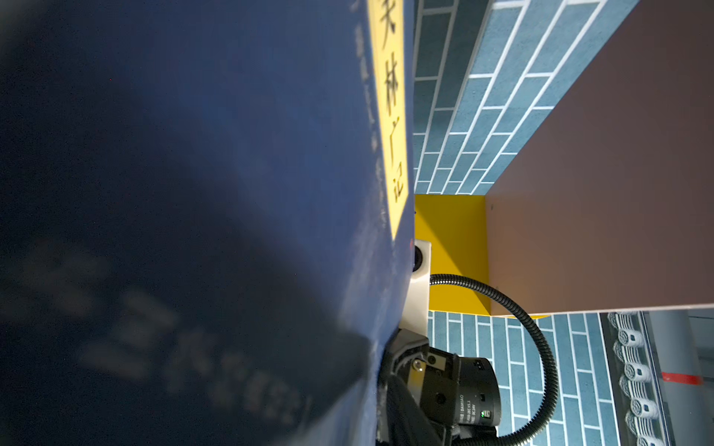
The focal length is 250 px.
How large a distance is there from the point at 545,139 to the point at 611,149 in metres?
0.09

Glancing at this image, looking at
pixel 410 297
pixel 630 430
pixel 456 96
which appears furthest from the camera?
pixel 630 430

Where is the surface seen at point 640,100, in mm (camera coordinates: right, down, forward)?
(208, -93, 179)

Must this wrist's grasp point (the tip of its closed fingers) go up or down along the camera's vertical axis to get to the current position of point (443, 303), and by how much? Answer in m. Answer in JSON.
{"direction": "down", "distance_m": 0.050}

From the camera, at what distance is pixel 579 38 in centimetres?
31.8

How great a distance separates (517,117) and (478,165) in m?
0.15

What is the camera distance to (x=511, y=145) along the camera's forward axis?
0.52 metres

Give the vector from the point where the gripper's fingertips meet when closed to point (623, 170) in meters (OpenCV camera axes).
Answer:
(0.206, -0.099, 0.092)

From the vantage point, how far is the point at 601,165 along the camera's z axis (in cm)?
20.7

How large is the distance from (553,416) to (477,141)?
2.278 ft

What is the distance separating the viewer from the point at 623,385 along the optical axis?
647mm

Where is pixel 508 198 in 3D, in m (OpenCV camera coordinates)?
(0.230, -0.055, 0.359)

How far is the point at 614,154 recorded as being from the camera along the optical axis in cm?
19.6

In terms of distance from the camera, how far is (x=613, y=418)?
2.079 ft

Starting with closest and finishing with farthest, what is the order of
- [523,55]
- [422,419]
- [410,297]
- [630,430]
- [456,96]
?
[422,419] → [410,297] → [523,55] → [456,96] → [630,430]

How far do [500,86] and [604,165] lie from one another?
25.2cm

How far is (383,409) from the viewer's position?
0.15m

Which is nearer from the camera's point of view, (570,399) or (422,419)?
(422,419)

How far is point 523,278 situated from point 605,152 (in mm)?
156

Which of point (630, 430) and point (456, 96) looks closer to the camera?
point (456, 96)

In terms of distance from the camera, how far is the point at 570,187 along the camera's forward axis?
9.46 inches

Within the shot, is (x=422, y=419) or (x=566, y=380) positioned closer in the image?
(x=422, y=419)

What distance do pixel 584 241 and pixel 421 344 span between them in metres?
0.18

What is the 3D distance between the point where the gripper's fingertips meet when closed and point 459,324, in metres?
0.75

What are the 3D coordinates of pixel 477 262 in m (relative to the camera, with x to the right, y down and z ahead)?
(0.217, 0.038, 0.421)

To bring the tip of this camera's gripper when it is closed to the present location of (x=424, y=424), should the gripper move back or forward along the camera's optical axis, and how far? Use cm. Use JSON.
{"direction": "back", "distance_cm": 2.6}

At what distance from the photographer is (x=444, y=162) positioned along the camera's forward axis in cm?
58.9
